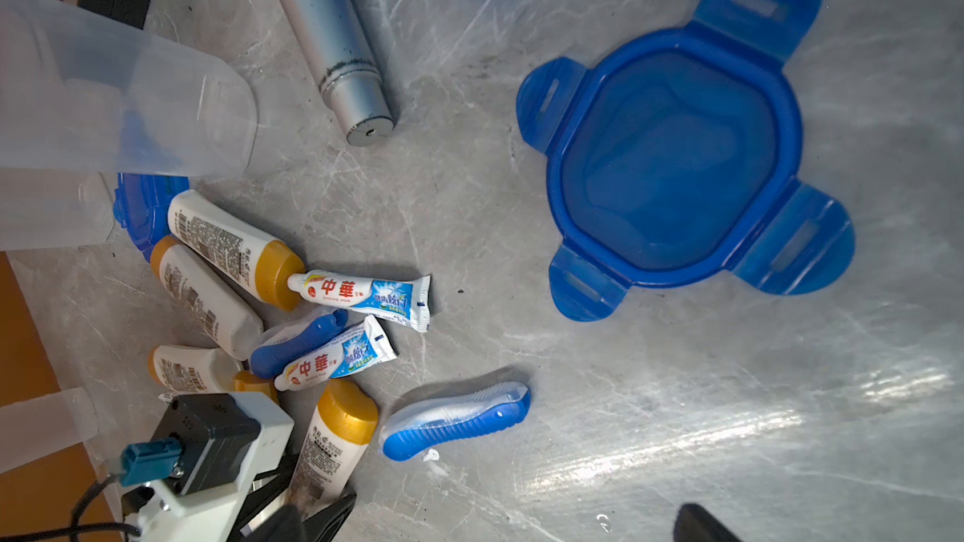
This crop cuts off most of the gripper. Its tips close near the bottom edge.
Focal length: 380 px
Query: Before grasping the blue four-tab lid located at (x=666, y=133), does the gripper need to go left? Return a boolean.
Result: false
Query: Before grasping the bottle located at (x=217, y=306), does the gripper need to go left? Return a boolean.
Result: true
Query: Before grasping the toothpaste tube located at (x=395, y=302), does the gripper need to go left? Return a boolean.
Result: true
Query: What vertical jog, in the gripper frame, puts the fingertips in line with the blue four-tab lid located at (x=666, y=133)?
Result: up: 7.8 cm
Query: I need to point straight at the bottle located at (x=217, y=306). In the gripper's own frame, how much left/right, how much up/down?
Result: left: 19.6 cm, then down: 3.5 cm
